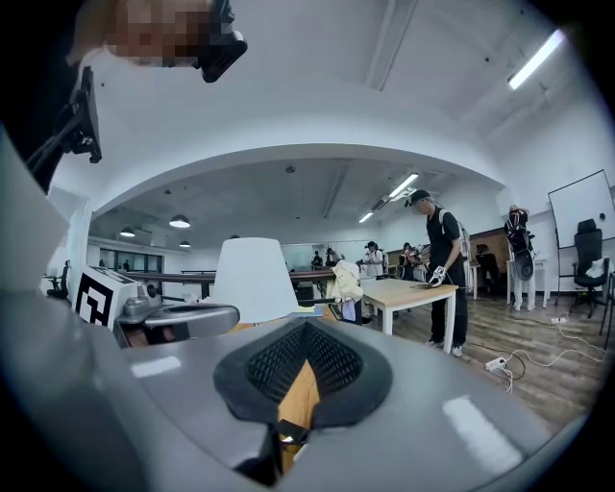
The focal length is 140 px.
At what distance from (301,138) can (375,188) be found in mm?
3569

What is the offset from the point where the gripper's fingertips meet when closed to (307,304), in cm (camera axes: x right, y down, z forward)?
(0.5, 35.5, 86.7)

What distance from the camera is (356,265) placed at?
1.038 m

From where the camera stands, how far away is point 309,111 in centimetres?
119.4

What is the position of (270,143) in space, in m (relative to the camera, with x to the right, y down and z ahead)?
(-0.339, -0.920, 1.130)

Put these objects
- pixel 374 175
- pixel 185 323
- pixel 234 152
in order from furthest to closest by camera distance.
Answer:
pixel 374 175 > pixel 234 152 > pixel 185 323

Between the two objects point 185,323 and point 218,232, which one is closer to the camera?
point 185,323

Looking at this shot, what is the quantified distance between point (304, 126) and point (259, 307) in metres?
1.557

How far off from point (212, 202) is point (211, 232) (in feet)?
5.499

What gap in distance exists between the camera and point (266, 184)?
3525mm

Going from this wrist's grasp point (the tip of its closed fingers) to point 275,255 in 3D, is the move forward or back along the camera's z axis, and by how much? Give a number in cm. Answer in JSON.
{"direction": "forward", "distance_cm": 21.0}

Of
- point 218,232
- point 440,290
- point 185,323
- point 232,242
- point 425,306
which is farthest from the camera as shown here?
point 218,232

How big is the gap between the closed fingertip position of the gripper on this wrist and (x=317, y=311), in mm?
773

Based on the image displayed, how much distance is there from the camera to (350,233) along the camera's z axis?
5285 mm

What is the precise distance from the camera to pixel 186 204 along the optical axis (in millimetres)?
3582

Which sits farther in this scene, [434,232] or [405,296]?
[434,232]

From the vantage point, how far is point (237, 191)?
357.2 centimetres

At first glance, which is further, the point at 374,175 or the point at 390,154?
the point at 374,175

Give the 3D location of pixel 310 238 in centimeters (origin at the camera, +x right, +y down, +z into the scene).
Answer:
(9.4, -25.0, 521.3)

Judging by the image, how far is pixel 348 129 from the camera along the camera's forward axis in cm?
117.1

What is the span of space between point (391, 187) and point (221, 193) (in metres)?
4.907

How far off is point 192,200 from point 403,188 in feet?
18.726

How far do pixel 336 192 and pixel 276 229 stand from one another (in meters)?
2.485

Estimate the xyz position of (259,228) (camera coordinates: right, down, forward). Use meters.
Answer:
(-1.766, -0.641, 5.143)

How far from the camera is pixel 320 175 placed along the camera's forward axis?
3346mm

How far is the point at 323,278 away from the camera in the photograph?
1069 millimetres

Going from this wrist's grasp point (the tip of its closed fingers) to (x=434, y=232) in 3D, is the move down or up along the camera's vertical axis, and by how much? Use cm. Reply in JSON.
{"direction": "up", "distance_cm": 18.7}
